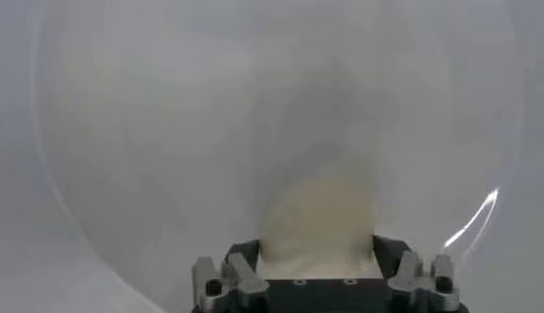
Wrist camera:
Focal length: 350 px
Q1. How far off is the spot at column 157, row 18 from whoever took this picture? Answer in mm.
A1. 222 mm

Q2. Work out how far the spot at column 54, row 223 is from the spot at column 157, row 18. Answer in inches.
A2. 5.6 in

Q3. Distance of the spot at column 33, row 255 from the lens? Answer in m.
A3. 0.224 m

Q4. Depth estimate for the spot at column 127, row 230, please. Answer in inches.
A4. 8.9 in

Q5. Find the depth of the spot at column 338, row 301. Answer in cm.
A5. 14.6 cm

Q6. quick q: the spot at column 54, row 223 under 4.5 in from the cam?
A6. no

